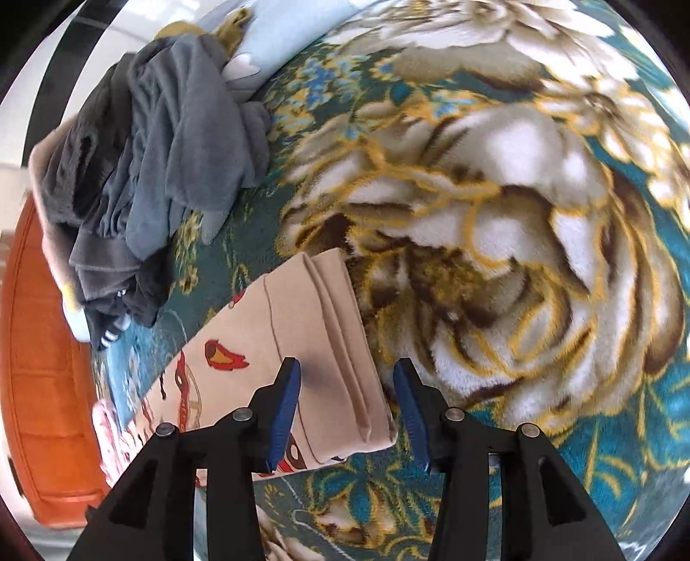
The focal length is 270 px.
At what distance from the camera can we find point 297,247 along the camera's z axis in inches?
6.04

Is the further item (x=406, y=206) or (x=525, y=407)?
(x=406, y=206)

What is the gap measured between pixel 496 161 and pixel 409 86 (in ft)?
0.24

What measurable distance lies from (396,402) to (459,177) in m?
0.11

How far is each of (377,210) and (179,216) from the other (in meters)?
0.22

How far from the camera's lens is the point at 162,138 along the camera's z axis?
15.3 cm

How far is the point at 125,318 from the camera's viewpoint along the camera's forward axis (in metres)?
0.32

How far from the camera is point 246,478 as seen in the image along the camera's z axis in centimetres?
5.0

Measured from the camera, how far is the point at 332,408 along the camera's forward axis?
121 millimetres

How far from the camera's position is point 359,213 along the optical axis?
13.0cm

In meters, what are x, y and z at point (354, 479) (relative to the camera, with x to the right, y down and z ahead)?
(0.006, 0.103, 0.122)

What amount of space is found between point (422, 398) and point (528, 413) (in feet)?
0.16

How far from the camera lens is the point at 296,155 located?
159 millimetres

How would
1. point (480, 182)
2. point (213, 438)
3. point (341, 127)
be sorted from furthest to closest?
point (341, 127) > point (480, 182) > point (213, 438)

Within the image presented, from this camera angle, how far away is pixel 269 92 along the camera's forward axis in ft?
0.62

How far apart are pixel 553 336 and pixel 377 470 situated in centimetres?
10.6

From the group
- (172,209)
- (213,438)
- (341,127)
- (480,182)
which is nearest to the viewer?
(213,438)

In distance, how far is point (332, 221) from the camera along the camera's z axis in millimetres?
140

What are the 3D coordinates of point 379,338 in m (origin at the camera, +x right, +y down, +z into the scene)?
(0.017, 0.020, 0.120)

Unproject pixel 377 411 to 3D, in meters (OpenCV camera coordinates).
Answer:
(0.015, 0.053, 0.112)

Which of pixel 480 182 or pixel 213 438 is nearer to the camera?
pixel 213 438

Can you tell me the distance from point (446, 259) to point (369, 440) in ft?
0.29

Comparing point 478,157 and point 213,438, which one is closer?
point 213,438
